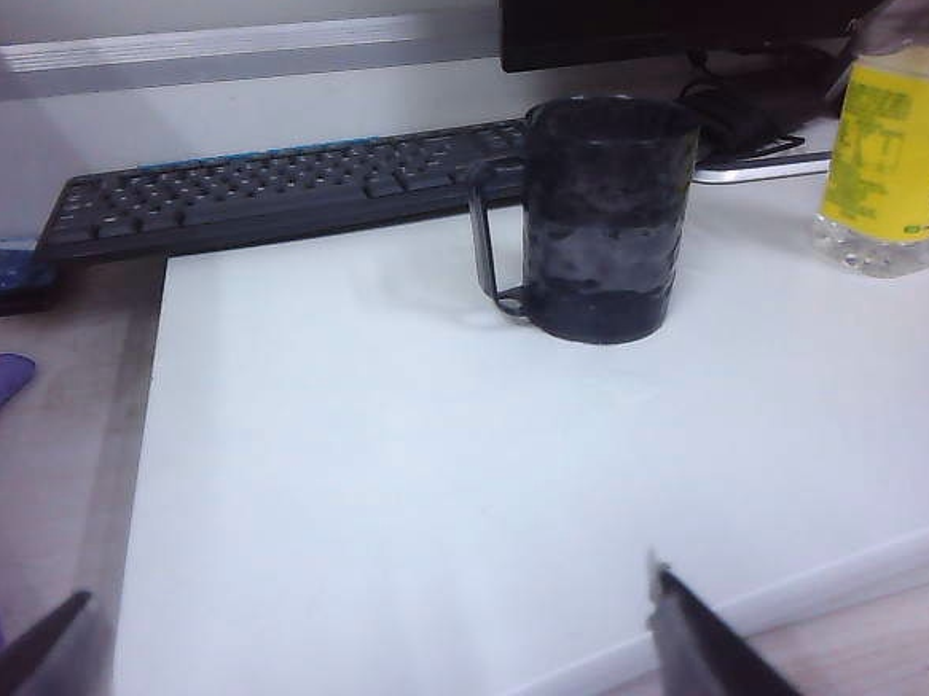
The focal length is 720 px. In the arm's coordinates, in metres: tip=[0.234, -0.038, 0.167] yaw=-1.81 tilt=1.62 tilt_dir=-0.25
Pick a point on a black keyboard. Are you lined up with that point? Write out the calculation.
Black keyboard: pixel (289, 188)
Going straight down, the gripper lands: below the image
Gap right in the image ≈ -0.096 m
Gap up in the image ≈ 0.395 m
Image right, in the arm's axes = (cos(yaw), sin(yaw)) = (cos(-1.81), sin(-1.81)) = (-0.237, -0.972)
Image up, in the arm's axes = (-sin(yaw), cos(yaw)) = (0.972, -0.237)
Move = gap right × image right + gap up × image up = -0.096 × (-0.237, -0.972) + 0.395 × (0.972, -0.237) = (0.407, 0.000) m
Goal = tip + move = (0.234, -0.038) + (0.407, 0.000) = (0.641, -0.038) m
Length of the move = √(0.407² + 0.000²) = 0.407 m
Lined up (within 0.02 m)? 0.407 ≥ 0.02, so no
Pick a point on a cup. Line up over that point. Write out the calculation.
Cup: pixel (609, 218)
Going straight down, the gripper lands: below the image
Gap right in the image ≈ 0.079 m
Gap up in the image ≈ 0.230 m
Image right, in the arm's axes = (cos(yaw), sin(yaw)) = (cos(-1.81), sin(-1.81)) = (-0.237, -0.972)
Image up, in the arm's axes = (-sin(yaw), cos(yaw)) = (0.972, -0.237)
Move = gap right × image right + gap up × image up = 0.079 × (-0.237, -0.972) + 0.230 × (0.972, -0.237) = (0.205, -0.131) m
Goal = tip + move = (0.234, -0.038) + (0.205, -0.131) = (0.439, -0.169) m
Length of the move = √(0.205² + (-0.131)²) = 0.243 m
Lined up already (within 0.02 m)? 0.243 ≥ 0.02, so no
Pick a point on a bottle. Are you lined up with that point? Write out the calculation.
Bottle: pixel (885, 140)
Going straight down, the gripper lands: below the image
Gap right in the image ≈ 0.228 m
Gap up in the image ≈ 0.297 m
Image right, in the arm's axes = (cos(yaw), sin(yaw)) = (cos(-1.81), sin(-1.81)) = (-0.237, -0.972)
Image up, in the arm's axes = (-sin(yaw), cos(yaw)) = (0.972, -0.237)
Move = gap right × image right + gap up × image up = 0.228 × (-0.237, -0.972) + 0.297 × (0.972, -0.237) = (0.235, -0.292) m
Goal = tip + move = (0.234, -0.038) + (0.235, -0.292) = (0.469, -0.330) m
Length of the move = √(0.235² + (-0.292)²) = 0.375 m
Lined up (within 0.02 m)? 0.375 ≥ 0.02, so no
